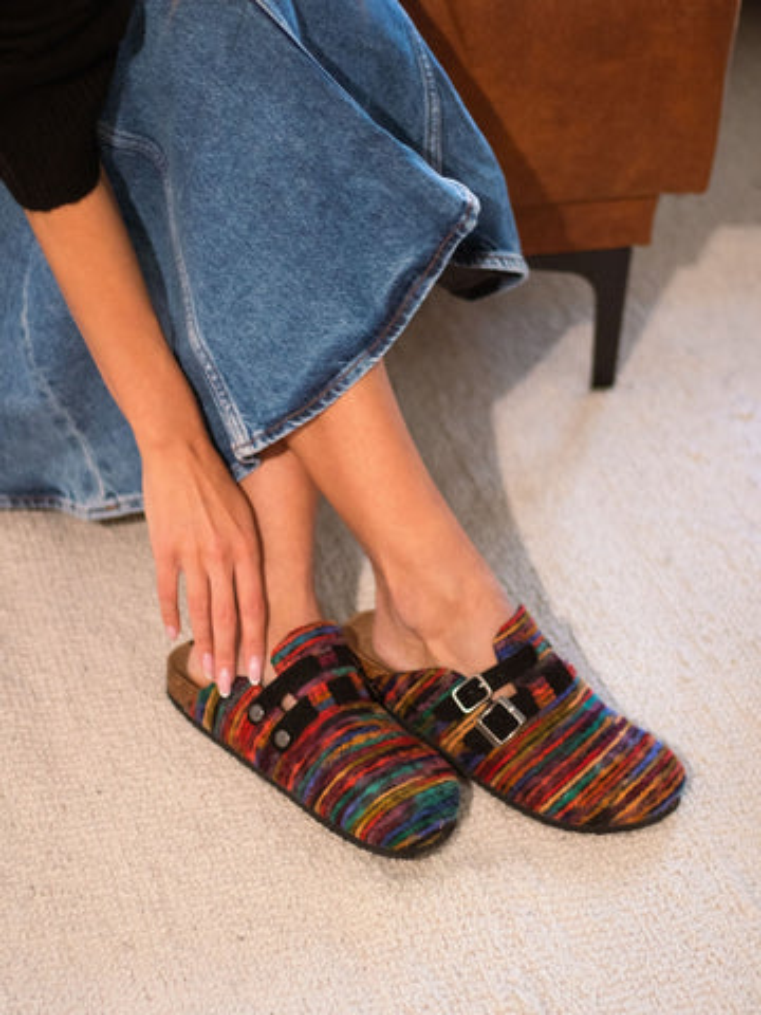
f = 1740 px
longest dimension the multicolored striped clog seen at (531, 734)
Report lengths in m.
0.240 metres, roughly.
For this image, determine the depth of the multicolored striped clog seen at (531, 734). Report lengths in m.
1.113 metres.
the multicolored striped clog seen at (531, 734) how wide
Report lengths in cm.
Close to 9.3 centimetres.
